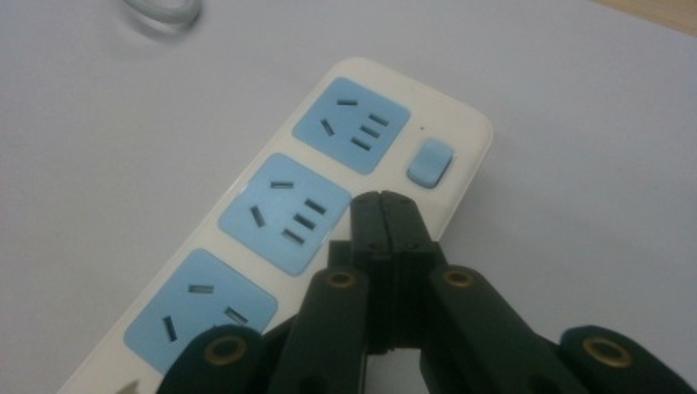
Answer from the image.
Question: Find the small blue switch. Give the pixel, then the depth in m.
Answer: <429, 163>, 0.13 m

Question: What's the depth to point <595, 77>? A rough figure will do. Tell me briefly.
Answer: Close to 0.18 m.

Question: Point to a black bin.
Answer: This photo doesn't show any black bin.

